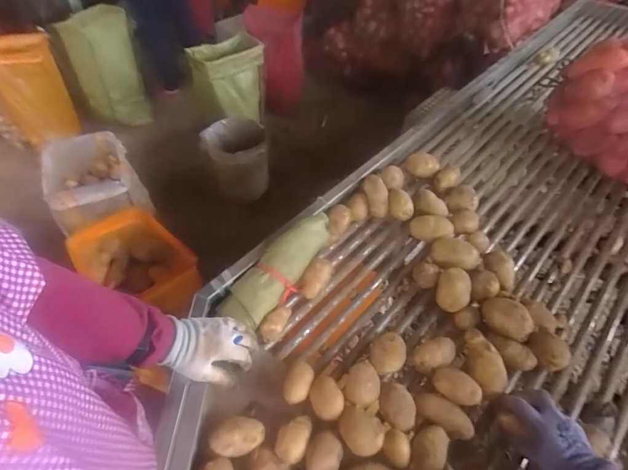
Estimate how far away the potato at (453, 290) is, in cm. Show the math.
Edges: (453, 267), (453, 312)
Real span ~ 8.5 cm
Span in the image = 312 - 267 = 45 px
Focal length ~ 360 px
Depth = focal length * real span / span in the image = 360 * 8.5 / 45 = 68.0 cm
